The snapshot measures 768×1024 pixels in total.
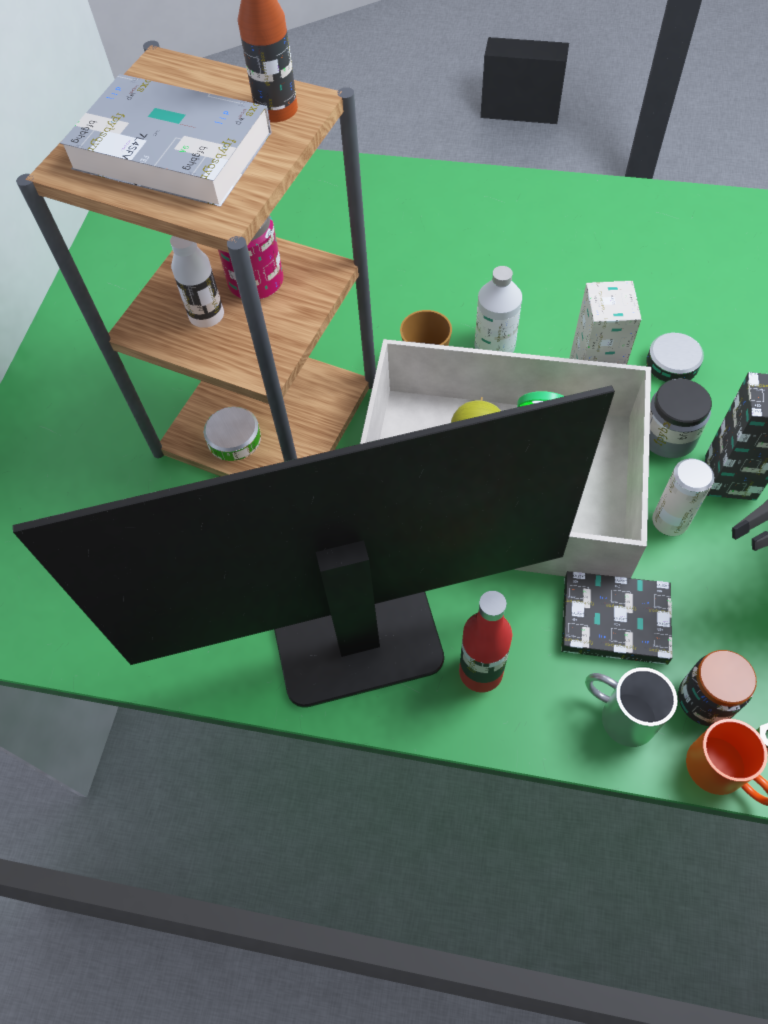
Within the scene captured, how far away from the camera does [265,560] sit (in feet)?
3.07

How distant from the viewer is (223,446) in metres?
1.30

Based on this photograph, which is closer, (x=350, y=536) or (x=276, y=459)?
(x=350, y=536)

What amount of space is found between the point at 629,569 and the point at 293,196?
38.64 inches

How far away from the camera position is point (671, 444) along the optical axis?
1.28 m

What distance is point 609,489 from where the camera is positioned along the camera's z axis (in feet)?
4.23

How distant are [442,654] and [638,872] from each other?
41.89 inches

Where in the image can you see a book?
(168, 139)

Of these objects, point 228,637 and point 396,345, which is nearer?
point 228,637

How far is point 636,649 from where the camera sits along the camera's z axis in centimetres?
113.9

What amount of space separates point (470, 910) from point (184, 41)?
328.6cm

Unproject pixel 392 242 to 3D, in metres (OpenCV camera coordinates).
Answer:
(0.016, -0.498, 1.573)

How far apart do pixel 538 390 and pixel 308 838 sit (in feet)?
3.94

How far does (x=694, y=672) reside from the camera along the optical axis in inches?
42.01

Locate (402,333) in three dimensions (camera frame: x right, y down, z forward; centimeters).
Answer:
(2.9, -28.1, 134.2)

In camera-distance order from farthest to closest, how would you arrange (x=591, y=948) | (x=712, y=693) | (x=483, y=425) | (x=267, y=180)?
(x=591, y=948), (x=712, y=693), (x=267, y=180), (x=483, y=425)

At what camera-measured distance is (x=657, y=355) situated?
4.501 feet

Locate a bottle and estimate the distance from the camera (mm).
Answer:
(485, 644), 1011 mm

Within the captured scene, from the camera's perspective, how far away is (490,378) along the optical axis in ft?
4.36
